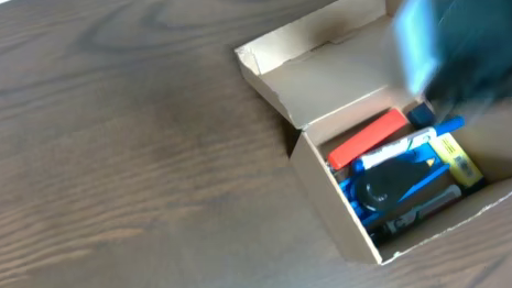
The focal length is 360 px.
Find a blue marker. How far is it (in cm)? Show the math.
Location: (417, 139)
Opposite edges: (354, 167), (463, 117)
Size in pixels = sqrt((463 - 354)**2 + (167 - 117)**2) = 120 px
True size ~ 12.5 cm
Depth = focal length * true size / size in pixels = 360 * 12.5 / 120 = 37.5 cm
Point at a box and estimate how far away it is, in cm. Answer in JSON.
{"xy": [319, 66], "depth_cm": 38.5}
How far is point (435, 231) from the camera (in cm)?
31.6
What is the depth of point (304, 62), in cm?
40.9
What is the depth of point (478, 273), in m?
0.394
